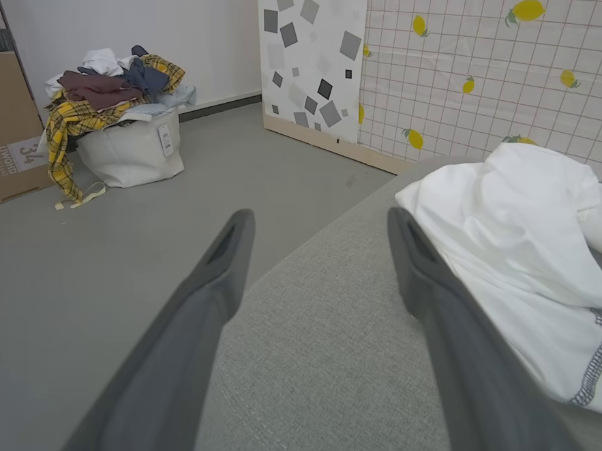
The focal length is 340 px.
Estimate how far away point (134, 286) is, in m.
0.863
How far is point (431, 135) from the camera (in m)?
1.138
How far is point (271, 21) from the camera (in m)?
1.395
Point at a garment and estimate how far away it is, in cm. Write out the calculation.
Location: (104, 90)
Edge pixels: (64, 88), (137, 97)
Size in pixels = √((137 - 64)² + (97 - 88)²) = 74 px
True size ≈ 22.4 cm
Distance = focal length · true size / size in pixels = 340 · 22.4 / 74 = 102.9 cm
